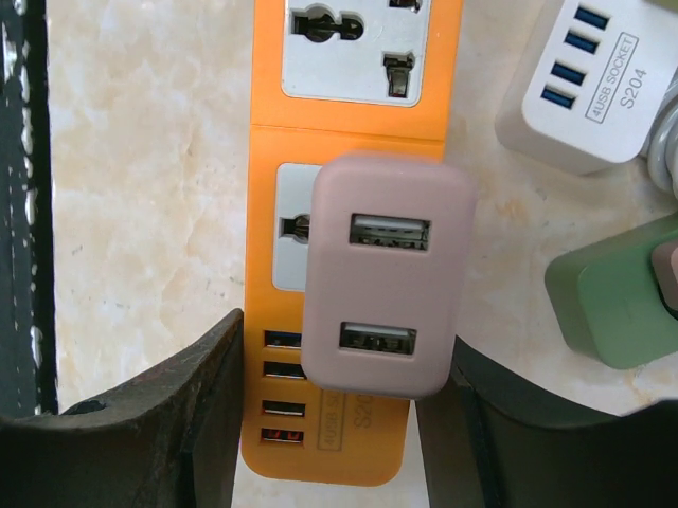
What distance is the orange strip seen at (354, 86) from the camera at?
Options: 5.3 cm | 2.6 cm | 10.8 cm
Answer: 10.8 cm
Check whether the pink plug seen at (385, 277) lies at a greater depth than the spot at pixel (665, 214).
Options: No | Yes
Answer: No
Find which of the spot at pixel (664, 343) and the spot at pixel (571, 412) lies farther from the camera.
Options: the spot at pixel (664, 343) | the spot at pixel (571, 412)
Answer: the spot at pixel (664, 343)
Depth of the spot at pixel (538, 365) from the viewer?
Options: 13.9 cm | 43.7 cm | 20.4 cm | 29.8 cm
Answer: 20.4 cm
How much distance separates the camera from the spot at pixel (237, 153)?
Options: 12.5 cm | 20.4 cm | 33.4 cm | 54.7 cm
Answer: 20.4 cm
